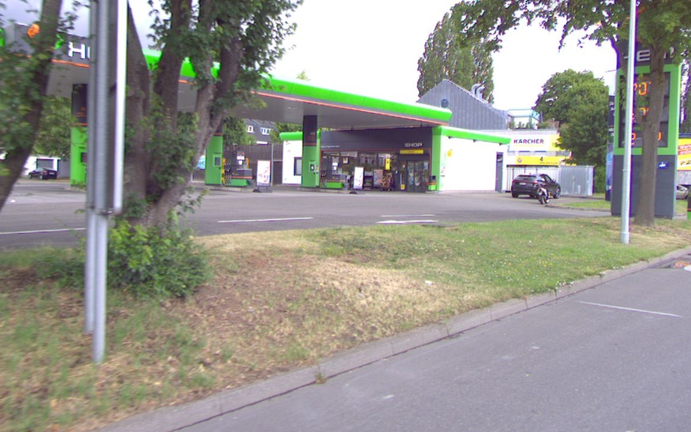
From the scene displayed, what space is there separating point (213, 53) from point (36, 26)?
1797 millimetres

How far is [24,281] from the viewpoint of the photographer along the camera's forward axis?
534 centimetres

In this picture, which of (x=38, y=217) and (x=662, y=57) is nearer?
(x=38, y=217)

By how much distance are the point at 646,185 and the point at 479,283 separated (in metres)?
12.8

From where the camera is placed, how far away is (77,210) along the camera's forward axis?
226 inches

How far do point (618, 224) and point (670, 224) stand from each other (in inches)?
66.5

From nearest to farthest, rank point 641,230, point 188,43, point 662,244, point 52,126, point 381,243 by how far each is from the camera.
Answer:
point 52,126 → point 188,43 → point 381,243 → point 662,244 → point 641,230

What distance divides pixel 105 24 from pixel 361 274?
15.2 ft

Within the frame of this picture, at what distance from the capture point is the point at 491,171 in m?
45.3

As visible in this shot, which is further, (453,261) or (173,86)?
(453,261)

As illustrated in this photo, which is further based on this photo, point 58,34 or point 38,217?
point 38,217

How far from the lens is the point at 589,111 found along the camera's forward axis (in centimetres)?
4523

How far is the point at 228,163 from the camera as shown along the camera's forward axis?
29410 mm

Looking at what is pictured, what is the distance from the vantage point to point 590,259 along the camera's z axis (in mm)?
11141

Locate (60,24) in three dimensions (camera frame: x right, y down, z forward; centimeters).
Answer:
(-214, -138, 416)

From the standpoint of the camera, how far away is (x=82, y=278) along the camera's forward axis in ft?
18.0

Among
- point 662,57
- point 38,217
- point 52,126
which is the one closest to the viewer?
point 52,126

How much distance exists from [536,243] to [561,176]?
3626 cm

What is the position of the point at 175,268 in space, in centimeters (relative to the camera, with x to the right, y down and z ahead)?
(-165, 50, 559)

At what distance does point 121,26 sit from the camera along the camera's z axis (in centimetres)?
360

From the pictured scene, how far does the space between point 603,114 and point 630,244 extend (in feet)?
113

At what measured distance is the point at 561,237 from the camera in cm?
1373

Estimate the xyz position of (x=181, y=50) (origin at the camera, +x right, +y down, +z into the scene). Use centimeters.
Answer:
(-157, -153, 547)
